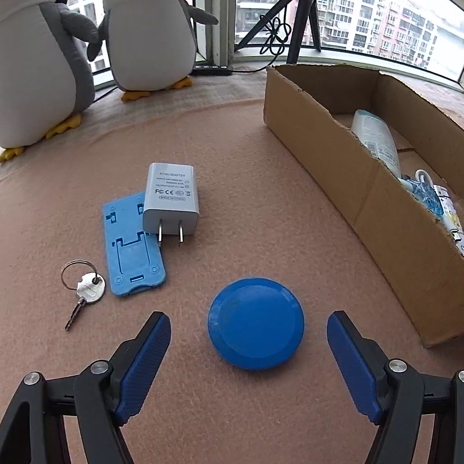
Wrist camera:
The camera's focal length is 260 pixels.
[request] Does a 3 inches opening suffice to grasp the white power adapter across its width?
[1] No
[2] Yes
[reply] [2]
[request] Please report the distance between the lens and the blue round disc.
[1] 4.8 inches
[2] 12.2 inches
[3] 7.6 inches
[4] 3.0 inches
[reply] [1]
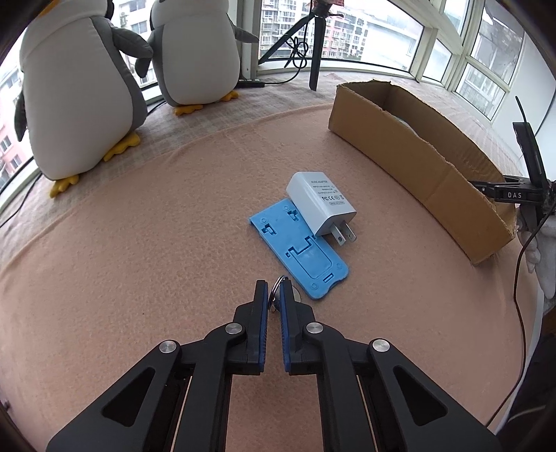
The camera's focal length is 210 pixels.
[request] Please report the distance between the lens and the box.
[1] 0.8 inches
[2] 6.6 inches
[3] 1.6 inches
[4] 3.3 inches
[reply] [2]
